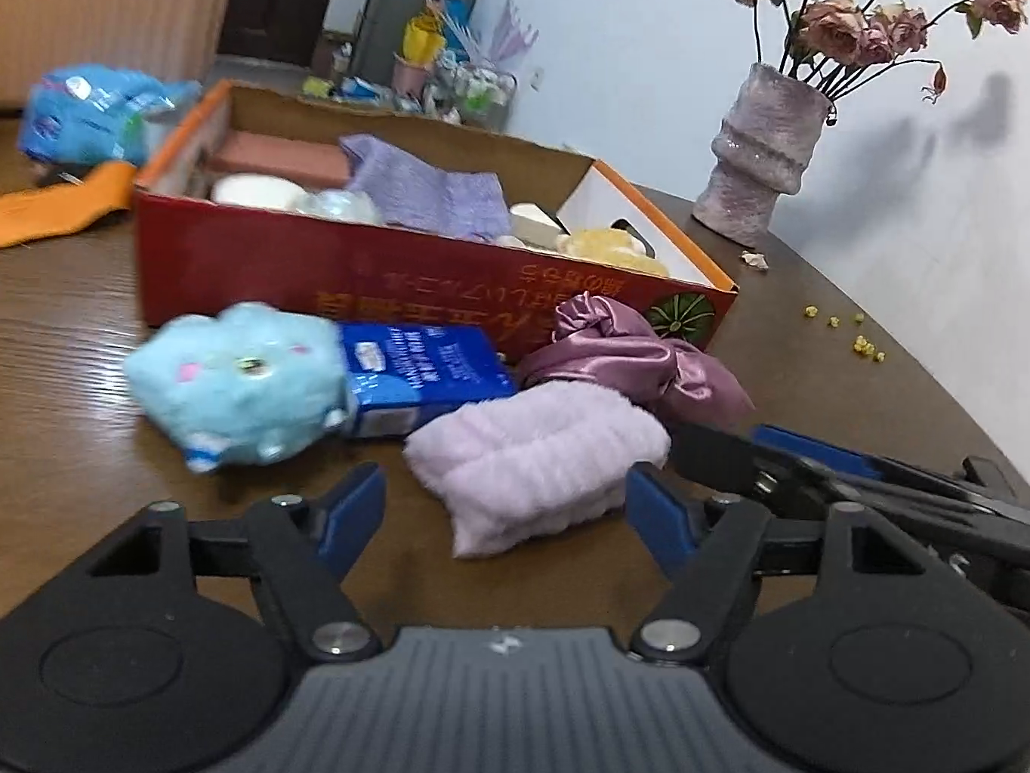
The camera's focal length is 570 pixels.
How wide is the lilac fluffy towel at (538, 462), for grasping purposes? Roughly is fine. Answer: 6 cm or so.
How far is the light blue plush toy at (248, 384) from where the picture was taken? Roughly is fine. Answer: About 18 cm from the camera.
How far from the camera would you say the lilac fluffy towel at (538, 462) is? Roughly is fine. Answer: Its depth is about 20 cm.
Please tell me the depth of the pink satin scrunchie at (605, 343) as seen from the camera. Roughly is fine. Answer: The camera is 26 cm from the pink satin scrunchie at (605, 343).
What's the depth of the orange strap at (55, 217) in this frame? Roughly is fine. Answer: It's roughly 26 cm from the lens.
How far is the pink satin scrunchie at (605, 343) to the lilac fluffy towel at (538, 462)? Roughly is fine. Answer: Somewhere around 8 cm.
